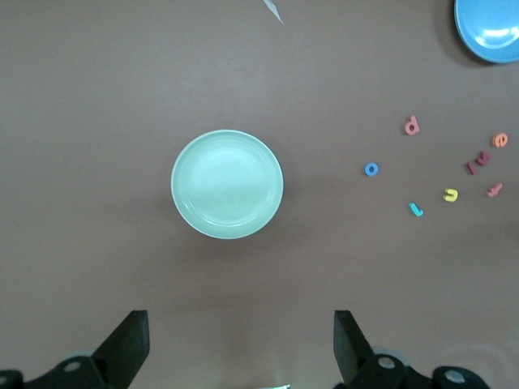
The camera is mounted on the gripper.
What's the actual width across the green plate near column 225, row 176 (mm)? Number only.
196
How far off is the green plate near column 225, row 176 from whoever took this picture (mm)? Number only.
573
